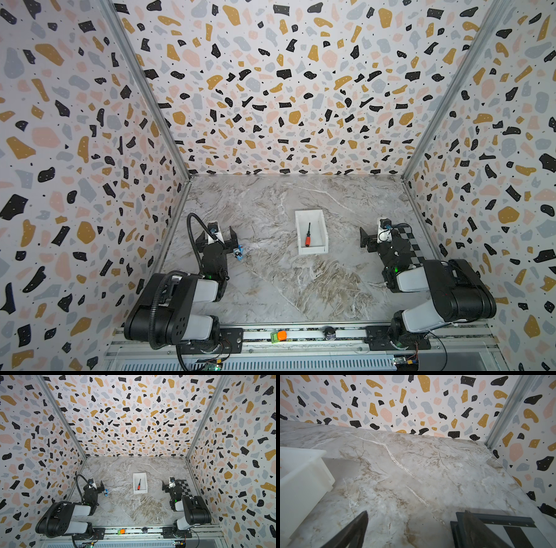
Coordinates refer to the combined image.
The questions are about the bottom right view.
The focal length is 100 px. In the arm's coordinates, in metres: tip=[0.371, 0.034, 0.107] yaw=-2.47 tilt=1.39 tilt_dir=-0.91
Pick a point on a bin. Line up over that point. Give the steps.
Bin: at (302, 479)
Spot straight below the gripper: (410, 547)
Offset right in the picture ~ -0.183 m
Offset up in the picture ~ 0.066 m
Picture right, in the arm's axes = (cos(yaw), sin(yaw)) = (cos(-2.47), sin(-2.47)) = (-0.783, -0.622)
Picture up, in the arm's axes = (-sin(yaw), cos(yaw)) = (0.622, -0.783)
Move = offset right * picture right + offset up * picture up = -0.183 * (-0.783, -0.622) + 0.066 * (0.622, -0.783) = (0.184, 0.062) m
Target = tip + move = (0.371, 0.034) + (0.184, 0.062) = (0.555, 0.096) m
Length of the move = sqrt(0.184**2 + 0.062**2) = 0.194 m
Lined up to begin with (within 0.02 m)? 0.194 >= 0.02, so no
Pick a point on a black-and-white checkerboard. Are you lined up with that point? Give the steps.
Black-and-white checkerboard: at (496, 524)
Spot straight below the gripper: (410, 547)
Offset right in the picture ~ 0.129 m
Offset up in the picture ~ 0.016 m
Picture right, in the arm's axes = (cos(yaw), sin(yaw)) = (cos(-2.47), sin(-2.47)) = (-0.783, -0.622)
Picture up, in the arm's axes = (-sin(yaw), cos(yaw)) = (0.622, -0.783)
Move = offset right * picture right + offset up * picture up = 0.129 * (-0.783, -0.622) + 0.016 * (0.622, -0.783) = (-0.091, -0.093) m
Target = tip + move = (0.371, 0.034) + (-0.091, -0.093) = (0.280, -0.059) m
Length of the move = sqrt((-0.091)**2 + (-0.093)**2) = 0.130 m
Lined up (within 0.02 m)? 0.130 >= 0.02, so no
